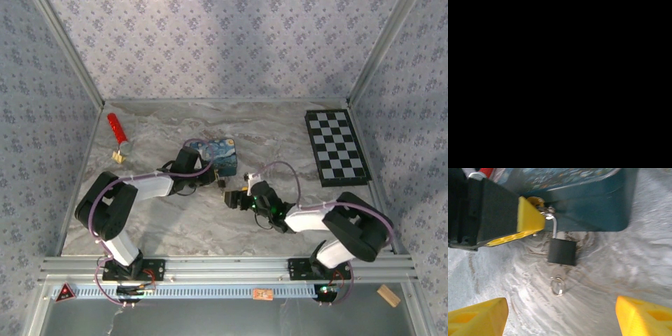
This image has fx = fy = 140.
Operator: Looking down the gripper's axis, how far ahead of the tips is the blue painted tin at (595, 213) in inches?
Robot: about 2.9in
Operator: Lateral shift needed to align the end effector with the blue painted tin at (595, 213) in inches?
Robot: 1.3in right
Operator: vertical gripper-frame offset to the blue painted tin at (595, 213) in inches?
Robot: 1.8in up
